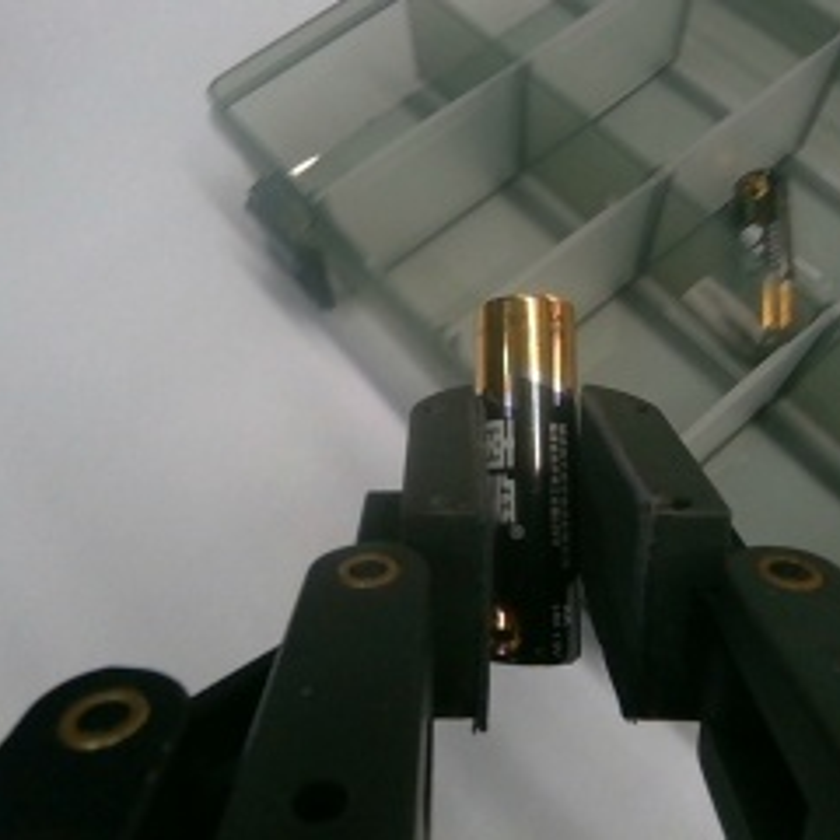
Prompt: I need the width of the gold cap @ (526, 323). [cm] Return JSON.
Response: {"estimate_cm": 1.2}

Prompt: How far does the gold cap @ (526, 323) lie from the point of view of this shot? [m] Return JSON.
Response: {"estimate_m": 0.096}

